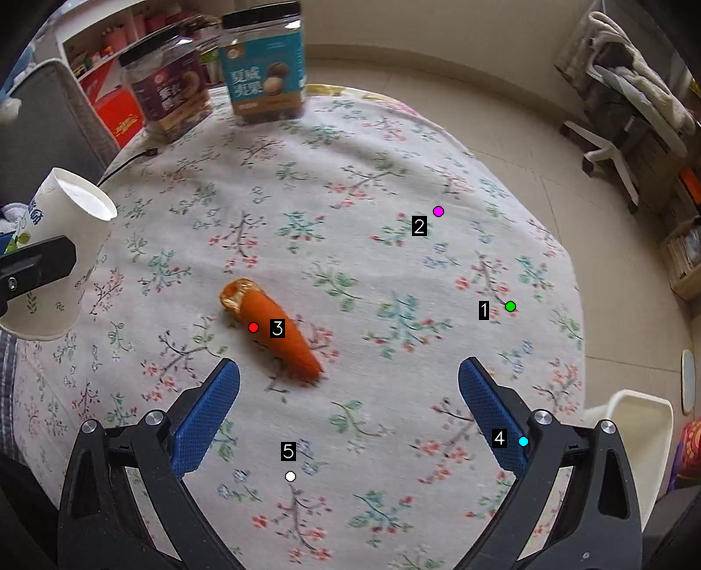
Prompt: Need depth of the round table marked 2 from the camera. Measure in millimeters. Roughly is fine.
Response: ~219 millimetres

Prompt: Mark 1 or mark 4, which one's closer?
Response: mark 4

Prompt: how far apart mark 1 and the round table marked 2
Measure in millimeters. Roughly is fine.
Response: ~100 millimetres

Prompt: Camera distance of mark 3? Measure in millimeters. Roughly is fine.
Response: ~158 millimetres

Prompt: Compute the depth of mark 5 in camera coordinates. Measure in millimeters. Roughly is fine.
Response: ~129 millimetres

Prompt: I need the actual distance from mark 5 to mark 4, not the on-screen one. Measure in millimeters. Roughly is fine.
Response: ~132 millimetres

